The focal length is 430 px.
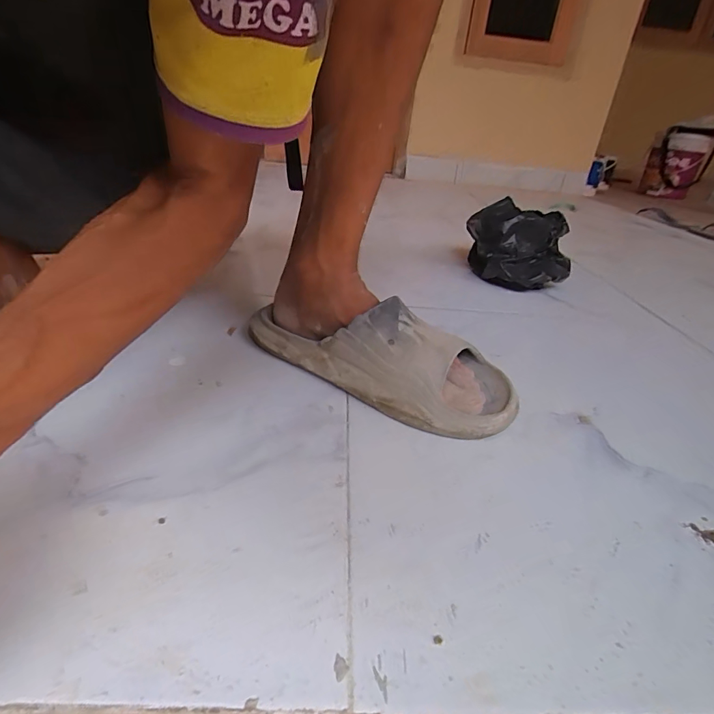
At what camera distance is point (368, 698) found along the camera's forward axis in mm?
211

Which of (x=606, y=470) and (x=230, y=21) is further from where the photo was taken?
(x=606, y=470)

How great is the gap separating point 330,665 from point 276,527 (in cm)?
9.3

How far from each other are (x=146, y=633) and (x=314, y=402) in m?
0.227

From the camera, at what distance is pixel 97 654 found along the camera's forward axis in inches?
8.54

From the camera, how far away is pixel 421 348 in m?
0.394

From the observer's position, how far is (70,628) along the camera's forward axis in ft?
0.742

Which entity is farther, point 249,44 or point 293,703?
point 249,44

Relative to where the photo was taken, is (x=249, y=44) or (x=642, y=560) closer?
(x=249, y=44)

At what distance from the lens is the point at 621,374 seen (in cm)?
79.8

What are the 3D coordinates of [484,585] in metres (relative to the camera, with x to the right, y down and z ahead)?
(0.079, 0.142, 0.268)

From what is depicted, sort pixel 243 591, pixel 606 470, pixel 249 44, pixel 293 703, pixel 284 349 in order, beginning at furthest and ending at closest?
1. pixel 284 349
2. pixel 606 470
3. pixel 243 591
4. pixel 249 44
5. pixel 293 703

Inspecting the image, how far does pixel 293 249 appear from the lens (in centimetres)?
44.3

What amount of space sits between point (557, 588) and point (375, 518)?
0.398 feet

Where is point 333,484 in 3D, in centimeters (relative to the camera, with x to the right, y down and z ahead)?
(-1.8, 9.7, 33.0)

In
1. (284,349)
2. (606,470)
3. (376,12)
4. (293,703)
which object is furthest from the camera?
(284,349)

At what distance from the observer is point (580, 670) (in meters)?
0.229

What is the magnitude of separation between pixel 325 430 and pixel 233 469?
85 millimetres

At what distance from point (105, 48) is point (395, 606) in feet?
1.281

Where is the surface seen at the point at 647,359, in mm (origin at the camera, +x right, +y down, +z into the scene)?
(494, 4, 732)

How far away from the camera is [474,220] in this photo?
786 millimetres

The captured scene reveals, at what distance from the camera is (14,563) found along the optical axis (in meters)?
0.255

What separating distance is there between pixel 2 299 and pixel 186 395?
19.3 centimetres
